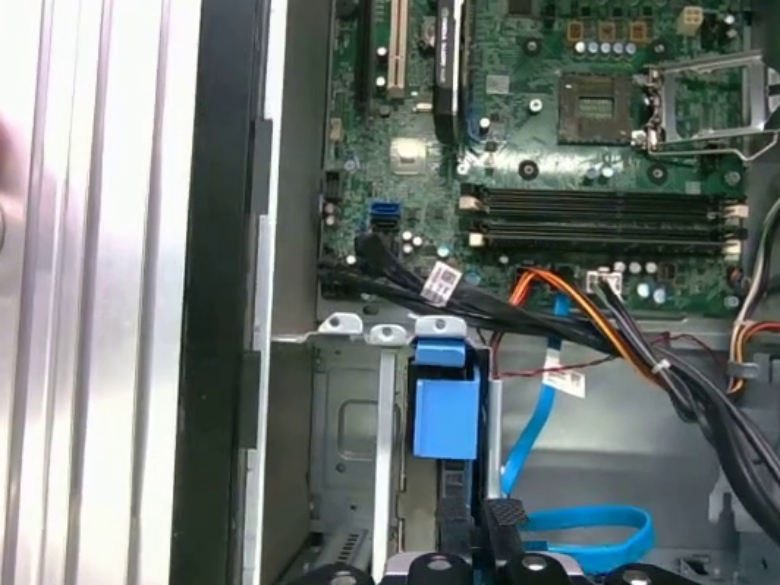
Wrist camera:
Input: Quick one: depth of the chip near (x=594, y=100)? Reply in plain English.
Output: Approximately 34.1 centimetres.
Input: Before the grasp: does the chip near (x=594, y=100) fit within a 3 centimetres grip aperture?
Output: nope
